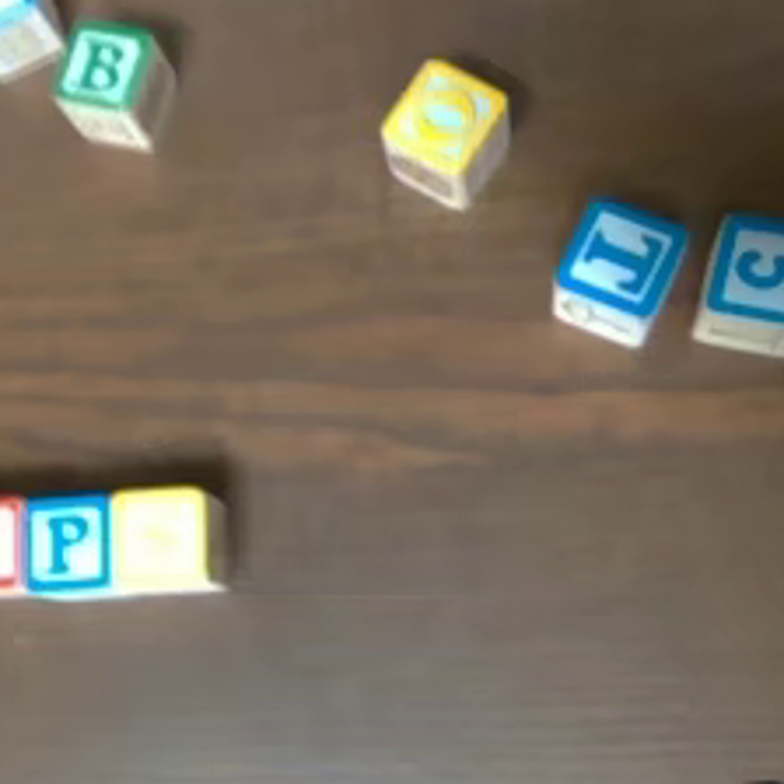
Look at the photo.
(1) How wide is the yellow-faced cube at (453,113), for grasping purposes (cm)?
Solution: roughly 3.9cm
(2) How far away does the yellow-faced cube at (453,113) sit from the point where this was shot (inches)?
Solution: Depth: 13.9in.
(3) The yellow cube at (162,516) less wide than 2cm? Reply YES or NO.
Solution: NO
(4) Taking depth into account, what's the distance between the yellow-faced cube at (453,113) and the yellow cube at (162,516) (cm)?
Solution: 15.5cm or so.
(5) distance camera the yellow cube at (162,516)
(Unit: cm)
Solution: 35.6cm or so.
